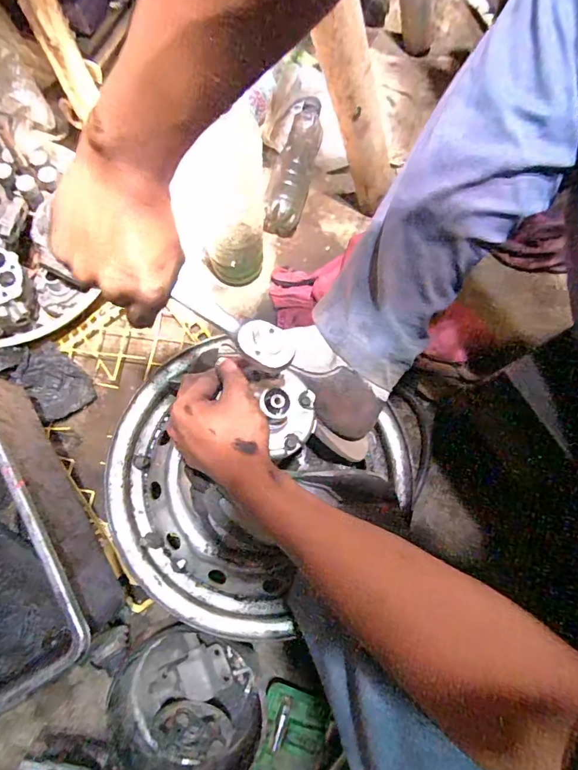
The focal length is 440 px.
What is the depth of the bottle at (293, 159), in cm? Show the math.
Endpoints: (312, 97), (277, 237)
Actual span: about 24.9 cm
Span in the image = sqrt((312 - 277)^2 + (237 - 97)^2) = 144 px
Depth = focal length * actual span / span in the image = 440 * 24.9 / 144 = 76.1 cm
